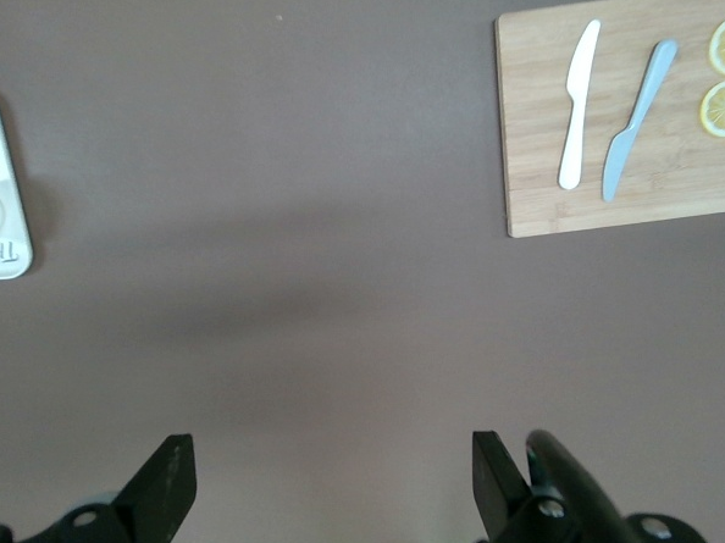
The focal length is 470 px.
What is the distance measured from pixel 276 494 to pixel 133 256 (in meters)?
0.363

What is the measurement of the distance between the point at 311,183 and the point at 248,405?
0.294 metres

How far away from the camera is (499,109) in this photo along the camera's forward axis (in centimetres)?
52.0

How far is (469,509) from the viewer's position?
0.640m

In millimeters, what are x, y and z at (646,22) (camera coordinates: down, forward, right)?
(-263, 491, 300)

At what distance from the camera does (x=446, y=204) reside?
0.547m

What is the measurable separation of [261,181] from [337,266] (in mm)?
132

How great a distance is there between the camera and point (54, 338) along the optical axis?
1.925 ft

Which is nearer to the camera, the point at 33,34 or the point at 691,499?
the point at 33,34

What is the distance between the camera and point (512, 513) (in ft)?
0.364

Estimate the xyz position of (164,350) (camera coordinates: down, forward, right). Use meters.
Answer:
(0.099, 0.589, -0.248)

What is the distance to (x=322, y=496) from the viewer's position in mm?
635

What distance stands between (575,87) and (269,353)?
467 millimetres

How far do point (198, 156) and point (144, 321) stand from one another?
0.701ft

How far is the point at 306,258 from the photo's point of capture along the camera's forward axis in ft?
1.844

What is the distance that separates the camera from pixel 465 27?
503mm

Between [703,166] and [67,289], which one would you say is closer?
[703,166]

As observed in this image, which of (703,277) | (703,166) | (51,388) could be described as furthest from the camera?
(51,388)

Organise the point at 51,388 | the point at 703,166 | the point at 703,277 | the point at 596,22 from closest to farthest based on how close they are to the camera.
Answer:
the point at 596,22
the point at 703,166
the point at 703,277
the point at 51,388

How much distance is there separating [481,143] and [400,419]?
35.4 centimetres

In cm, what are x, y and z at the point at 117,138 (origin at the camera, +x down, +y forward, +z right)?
(-15.1, 53.1, -27.7)

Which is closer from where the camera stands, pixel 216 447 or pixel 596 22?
pixel 596 22

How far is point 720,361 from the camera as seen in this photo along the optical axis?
0.589 meters
